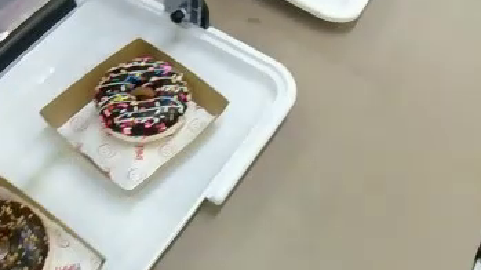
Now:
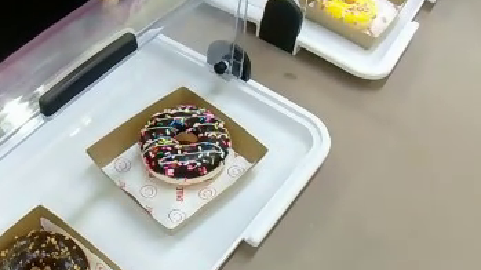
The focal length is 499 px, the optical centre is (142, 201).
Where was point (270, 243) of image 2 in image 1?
[235, 200]
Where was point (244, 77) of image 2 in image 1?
[204, 25]
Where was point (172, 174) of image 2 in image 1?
[130, 132]
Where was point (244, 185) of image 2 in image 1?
[206, 139]
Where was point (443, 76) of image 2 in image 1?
[417, 18]
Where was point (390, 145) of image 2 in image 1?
[361, 91]
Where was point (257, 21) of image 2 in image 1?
out of view
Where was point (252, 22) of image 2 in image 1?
out of view
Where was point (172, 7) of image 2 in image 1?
out of view
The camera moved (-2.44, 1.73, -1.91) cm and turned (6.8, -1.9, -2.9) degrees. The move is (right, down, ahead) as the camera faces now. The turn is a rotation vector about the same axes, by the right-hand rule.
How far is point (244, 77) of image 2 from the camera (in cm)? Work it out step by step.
Same point in image 1: (204, 25)
Lens distortion: too large to triangulate
Depth by eye: about 56.4 cm
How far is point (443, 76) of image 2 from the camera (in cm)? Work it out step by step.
Same point in image 1: (417, 18)
Lens distortion: too large to triangulate
Depth by eye: about 61.3 cm
